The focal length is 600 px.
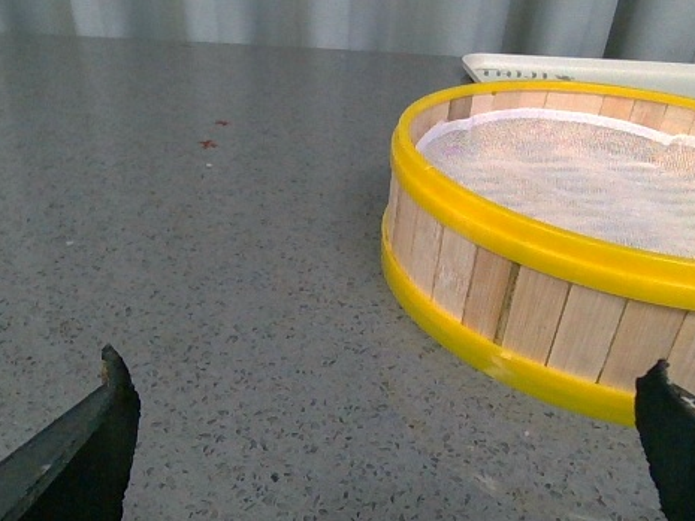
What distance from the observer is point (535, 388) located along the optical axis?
0.723ft

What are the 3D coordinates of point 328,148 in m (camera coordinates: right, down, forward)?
(-0.014, -0.081, 0.432)

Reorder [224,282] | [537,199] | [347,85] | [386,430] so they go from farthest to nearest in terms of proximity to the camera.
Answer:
[347,85] > [537,199] > [224,282] > [386,430]

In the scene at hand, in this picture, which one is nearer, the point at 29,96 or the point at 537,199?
the point at 537,199

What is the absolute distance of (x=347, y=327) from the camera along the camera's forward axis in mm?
251

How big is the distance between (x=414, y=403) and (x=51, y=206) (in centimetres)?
23.6

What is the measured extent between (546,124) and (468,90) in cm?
6.0

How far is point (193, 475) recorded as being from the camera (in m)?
0.181

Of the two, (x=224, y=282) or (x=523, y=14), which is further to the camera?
(x=523, y=14)

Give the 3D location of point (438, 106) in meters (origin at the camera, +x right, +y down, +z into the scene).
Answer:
(0.049, -0.083, 0.325)

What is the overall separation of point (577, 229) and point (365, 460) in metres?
0.155

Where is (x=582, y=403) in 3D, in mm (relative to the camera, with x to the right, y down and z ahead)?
(84, 51, 214)

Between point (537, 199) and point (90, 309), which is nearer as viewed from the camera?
point (90, 309)

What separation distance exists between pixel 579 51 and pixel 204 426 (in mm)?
689

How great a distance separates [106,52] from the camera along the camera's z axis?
0.653m

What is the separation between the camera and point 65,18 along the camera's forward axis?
0.709 meters

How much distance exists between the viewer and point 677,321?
0.189 m

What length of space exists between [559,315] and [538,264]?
0.020 metres

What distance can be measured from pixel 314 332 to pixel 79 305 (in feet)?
0.335

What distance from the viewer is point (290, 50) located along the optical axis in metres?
0.709

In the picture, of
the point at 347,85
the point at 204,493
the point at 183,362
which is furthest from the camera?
the point at 347,85

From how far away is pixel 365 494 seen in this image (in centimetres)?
18.0

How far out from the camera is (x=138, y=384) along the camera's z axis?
0.214 m
